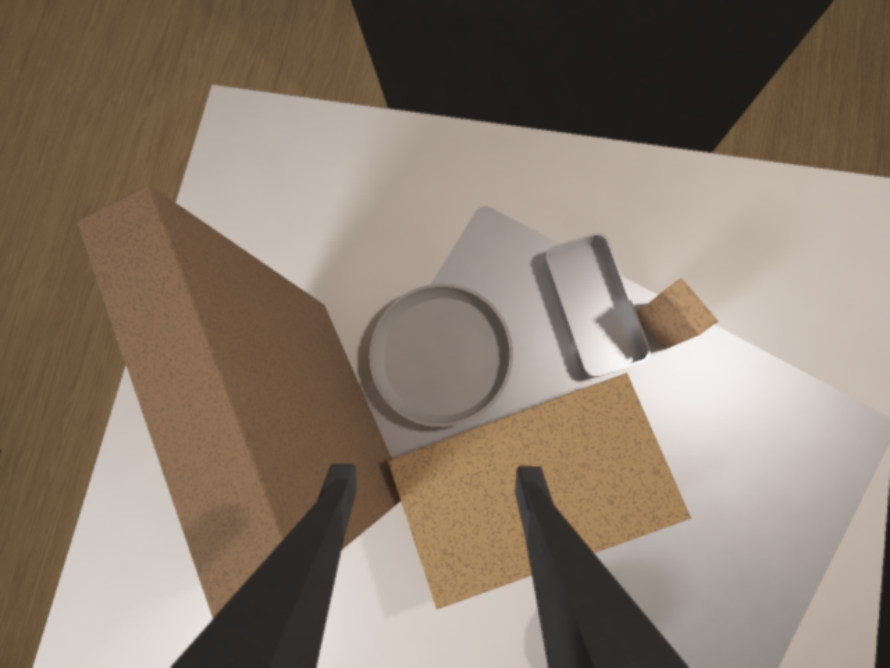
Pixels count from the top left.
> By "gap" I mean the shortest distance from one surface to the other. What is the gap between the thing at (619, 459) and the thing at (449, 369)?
0.7 cm
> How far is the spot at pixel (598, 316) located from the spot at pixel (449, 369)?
13.9 cm
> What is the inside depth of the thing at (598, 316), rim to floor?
1.9 cm
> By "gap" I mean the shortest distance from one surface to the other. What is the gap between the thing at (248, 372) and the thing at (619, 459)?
0.7 cm
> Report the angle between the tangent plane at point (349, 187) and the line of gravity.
90 degrees
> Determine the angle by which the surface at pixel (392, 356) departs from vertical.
90 degrees
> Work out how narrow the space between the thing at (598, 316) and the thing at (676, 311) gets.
0.5 cm
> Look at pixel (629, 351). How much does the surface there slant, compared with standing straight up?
90 degrees
